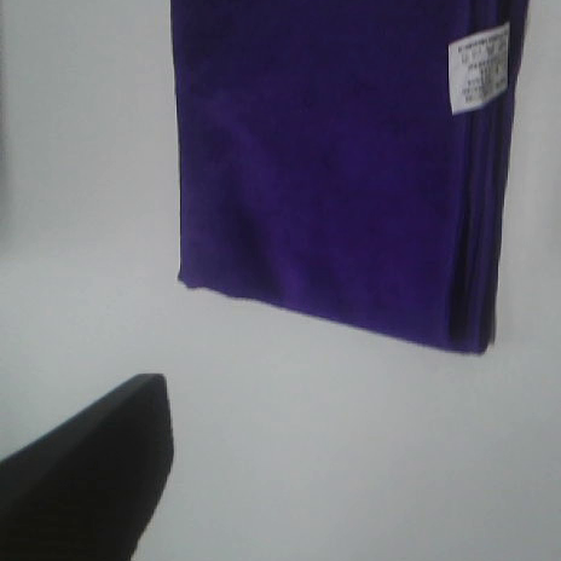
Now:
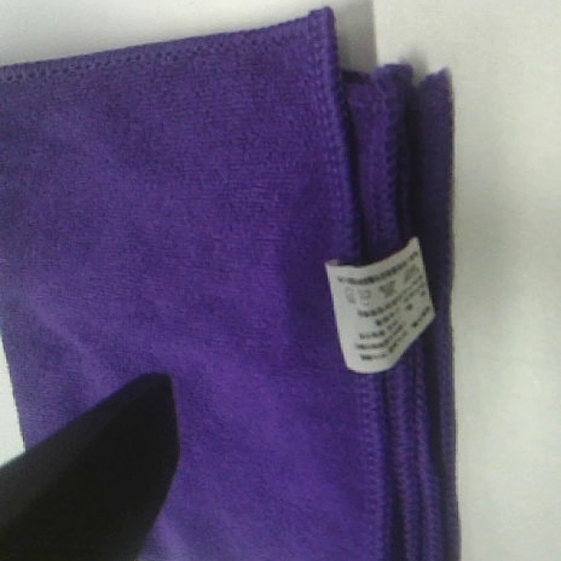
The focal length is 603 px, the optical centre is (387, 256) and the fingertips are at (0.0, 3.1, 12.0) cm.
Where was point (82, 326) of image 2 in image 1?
[251, 119]
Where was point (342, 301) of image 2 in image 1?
[458, 63]
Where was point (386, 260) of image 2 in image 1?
[491, 30]
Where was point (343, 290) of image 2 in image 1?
[460, 55]
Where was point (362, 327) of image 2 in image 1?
[470, 76]
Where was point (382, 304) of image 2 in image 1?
[486, 59]
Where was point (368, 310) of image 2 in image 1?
[477, 62]
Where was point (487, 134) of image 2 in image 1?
out of view
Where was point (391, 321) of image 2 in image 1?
[487, 73]
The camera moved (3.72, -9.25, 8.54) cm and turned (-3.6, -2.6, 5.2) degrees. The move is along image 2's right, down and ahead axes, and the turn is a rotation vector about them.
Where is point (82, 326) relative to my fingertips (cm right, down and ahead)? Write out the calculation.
Same point in image 1: (251, 119)
Lens distortion: small
Corrected for the turn = (251, 119) rotated by (3.6, 2.6, -5.2) degrees = (264, 92)
Disparity in y = 92 - 326 = -234 px
Pixels from centre = 92 - 256 = -164 px
Depth = (focal length × move down - pixels from centre × move ahead) / disparity = (603 × (-9.25) - (-164) × 8.54) / (-234) = (-5577.75 - (-1400.56)) / (-234) = -4177.19 / (-234) = 17.9 cm
Right of the camera ≈ -8.9 cm
Down from the camera ≈ 2.1 cm
Offset = (right, down, depth) - fingertips = (-8.9, 2.1, 17.9) - (0.0, 3.1, 12.0) = (-8.9, -1.0, 5.9) cm
Between the fingers? no
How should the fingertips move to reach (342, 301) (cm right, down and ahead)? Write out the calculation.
Same point in image 1: (458, 63)
Lens distortion: small
Corrected for the turn = (458, 63) rotated by (3.6, 2.6, -5.2) degrees = (468, 12)
Disparity in y = 12 - 301 = -289 px
Pixels from centre = 12 - 256 = -244 px
Depth = (focal length × move down - pixels from centre × move ahead) / disparity = (603 × (-9.25) - (-244) × 8.54) / (-289) = (-5577.75 - (-2083.76)) / (-289) = -3493.99 / (-289) = 12.1 cm
Right of the camera = (x - centre x) × depth / focal length = (342 - 387) × 12.1 / 603 = -0.9 cm
Down from the camera = (y - centre y) × depth / focal length = (301 - 256) × 12.1 / 603 = 0.9 cm
Offset = (right, down, depth) - fingertips = (-0.9, 0.9, 12.1) - (0.0, 3.1, 12.0) = (-0.9, -2.2, 0.1) cm
Between the fingers? no
